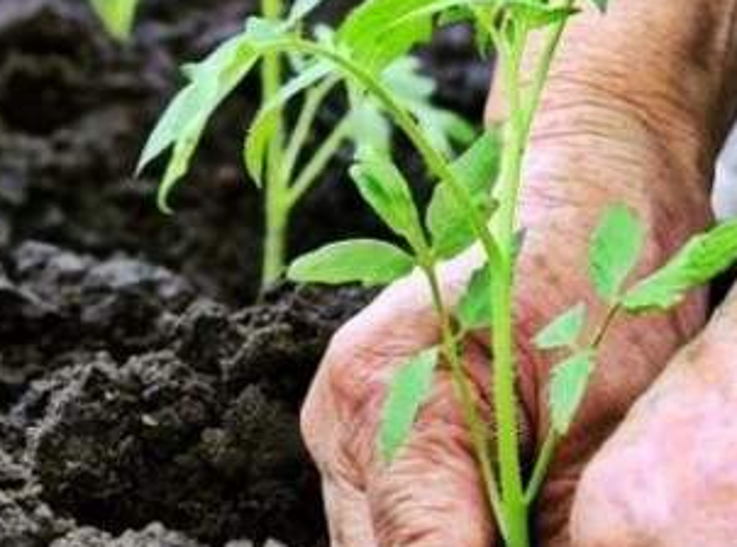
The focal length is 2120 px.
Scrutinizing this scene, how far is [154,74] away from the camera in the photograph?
8.99 ft

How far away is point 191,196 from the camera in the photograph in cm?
256

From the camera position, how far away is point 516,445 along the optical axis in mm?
1513

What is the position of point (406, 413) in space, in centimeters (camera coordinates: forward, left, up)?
(140, -3, -9)

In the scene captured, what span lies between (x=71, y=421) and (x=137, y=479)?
0.23 feet

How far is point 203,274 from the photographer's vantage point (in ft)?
8.03

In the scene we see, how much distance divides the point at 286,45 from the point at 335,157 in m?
1.23

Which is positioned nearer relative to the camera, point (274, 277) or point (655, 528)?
point (655, 528)

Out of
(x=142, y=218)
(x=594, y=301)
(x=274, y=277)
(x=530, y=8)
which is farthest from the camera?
(x=142, y=218)

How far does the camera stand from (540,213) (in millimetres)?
1665

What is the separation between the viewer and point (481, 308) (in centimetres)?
147

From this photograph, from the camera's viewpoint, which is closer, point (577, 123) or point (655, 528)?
point (655, 528)

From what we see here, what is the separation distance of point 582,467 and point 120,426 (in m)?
0.37

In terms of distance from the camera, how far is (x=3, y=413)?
191 centimetres

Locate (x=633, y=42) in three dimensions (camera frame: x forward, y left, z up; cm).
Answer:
(184, -23, 20)

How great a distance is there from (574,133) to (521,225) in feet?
0.42

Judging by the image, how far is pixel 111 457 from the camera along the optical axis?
1.68 m

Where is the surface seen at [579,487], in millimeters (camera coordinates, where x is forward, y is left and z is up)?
(1501, -149, -151)

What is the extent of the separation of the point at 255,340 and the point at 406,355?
0.65ft

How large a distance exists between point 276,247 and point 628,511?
0.86m

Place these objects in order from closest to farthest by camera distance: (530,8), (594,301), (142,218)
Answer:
(530,8) → (594,301) → (142,218)

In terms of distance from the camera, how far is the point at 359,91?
1.68m

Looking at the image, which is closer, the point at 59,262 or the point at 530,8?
the point at 530,8
